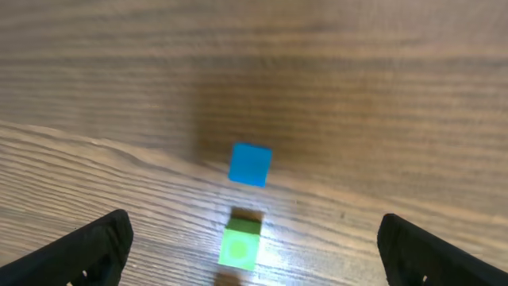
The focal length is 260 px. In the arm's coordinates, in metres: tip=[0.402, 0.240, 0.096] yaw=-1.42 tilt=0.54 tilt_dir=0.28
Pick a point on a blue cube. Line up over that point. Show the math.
Blue cube: at (250, 165)
Where the gripper would land: (264, 189)
Error right in the image ≈ -0.010 m
Error up in the image ≈ 0.020 m
Image right, in the arm's axes = (cos(yaw), sin(yaw)) = (cos(-1.42), sin(-1.42)) = (0.150, -0.989)
Image up, in the arm's axes = (-sin(yaw), cos(yaw)) = (0.989, 0.150)
Move = error right · image right + error up · image up = -0.010 · (0.150, -0.989) + 0.020 · (0.989, 0.150) = (0.018, 0.013) m
New position = tip + move = (0.402, 0.240) + (0.018, 0.013) = (0.420, 0.253) m
Length of the move = √(0.018² + 0.013²) = 0.022 m
Lined up already (within 0.02 m)? 0.022 ≥ 0.02, so no
